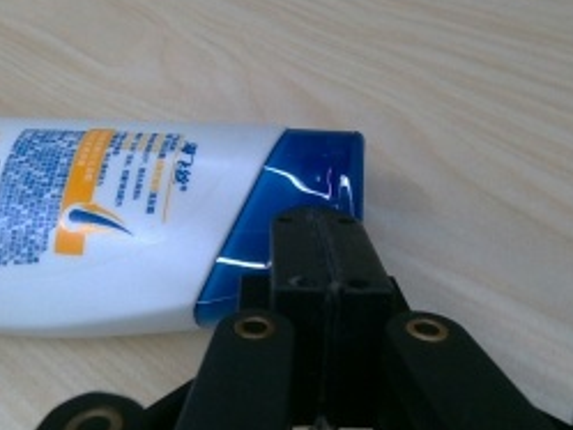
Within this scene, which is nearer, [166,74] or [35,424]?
[35,424]

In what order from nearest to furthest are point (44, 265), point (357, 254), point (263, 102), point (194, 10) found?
point (357, 254) < point (44, 265) < point (263, 102) < point (194, 10)

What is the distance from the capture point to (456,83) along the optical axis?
0.174 meters

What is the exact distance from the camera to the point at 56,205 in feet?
0.383

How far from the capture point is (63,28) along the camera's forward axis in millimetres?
201

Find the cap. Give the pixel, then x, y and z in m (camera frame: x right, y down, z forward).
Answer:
(300, 166), at (0.003, -0.010, 0.103)

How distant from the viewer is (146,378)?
13.2 cm

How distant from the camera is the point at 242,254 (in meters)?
0.096

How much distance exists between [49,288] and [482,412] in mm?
99

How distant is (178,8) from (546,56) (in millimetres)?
141

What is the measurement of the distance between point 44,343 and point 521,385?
12.6 cm

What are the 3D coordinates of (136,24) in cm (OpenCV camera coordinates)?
(-6.1, -7.8, 19.9)

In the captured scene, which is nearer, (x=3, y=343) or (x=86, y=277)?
(x=86, y=277)

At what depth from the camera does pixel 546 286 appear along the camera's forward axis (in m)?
0.138

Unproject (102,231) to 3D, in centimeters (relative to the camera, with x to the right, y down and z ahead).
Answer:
(-4.3, 0.4, 11.6)

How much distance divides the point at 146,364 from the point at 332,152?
0.076 metres

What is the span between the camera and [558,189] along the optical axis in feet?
0.499

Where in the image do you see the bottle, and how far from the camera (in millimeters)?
[14, 224], 116 millimeters

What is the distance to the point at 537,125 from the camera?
16.4cm
